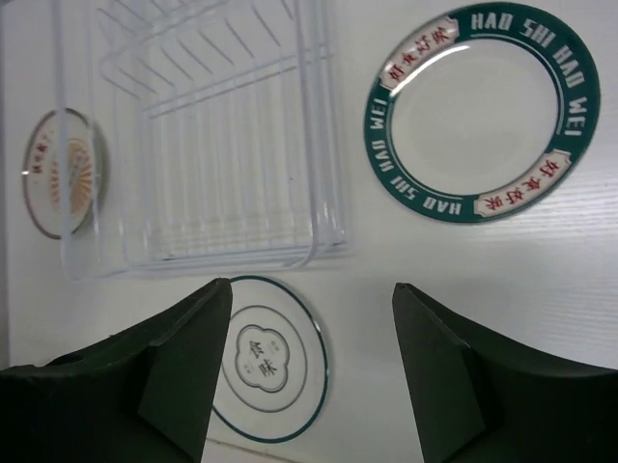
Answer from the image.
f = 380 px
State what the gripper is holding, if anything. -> Nothing, it's empty
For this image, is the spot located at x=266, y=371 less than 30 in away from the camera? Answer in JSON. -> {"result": true}
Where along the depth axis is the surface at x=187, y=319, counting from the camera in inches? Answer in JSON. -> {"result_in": 4.0}
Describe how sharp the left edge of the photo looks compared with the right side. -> The left edge looks blurrier than the right side.
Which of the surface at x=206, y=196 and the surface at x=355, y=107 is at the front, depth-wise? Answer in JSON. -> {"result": "surface at x=355, y=107"}
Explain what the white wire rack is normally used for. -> It is normally used for holding dishes upright so they can drain or be stored.
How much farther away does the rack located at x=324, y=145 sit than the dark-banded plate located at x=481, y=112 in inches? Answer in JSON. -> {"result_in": 2.7}
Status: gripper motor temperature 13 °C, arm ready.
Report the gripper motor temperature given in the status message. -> The gripper motor temperature is 13 °C.
